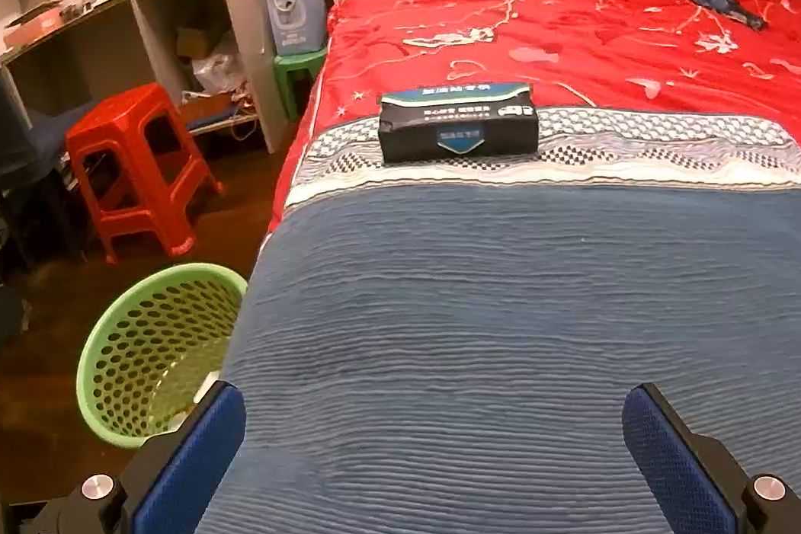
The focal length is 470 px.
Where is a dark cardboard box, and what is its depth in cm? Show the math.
Position in the image: (478, 118)
Edge pixels: (379, 127), (537, 115)
Span in the image = √((537 - 379)² + (127 - 115)²) = 158 px
Physical span ≈ 17.0 cm
Distance from the camera = focal length × physical span / span in the image = 470 × 17.0 / 158 = 50.6 cm
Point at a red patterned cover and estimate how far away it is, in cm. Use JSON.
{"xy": [592, 25], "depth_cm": 87.9}
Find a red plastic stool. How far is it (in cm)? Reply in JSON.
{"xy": [161, 183], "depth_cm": 119.0}
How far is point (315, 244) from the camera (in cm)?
42.4
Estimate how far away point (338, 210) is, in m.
0.45
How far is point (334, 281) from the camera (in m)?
0.37
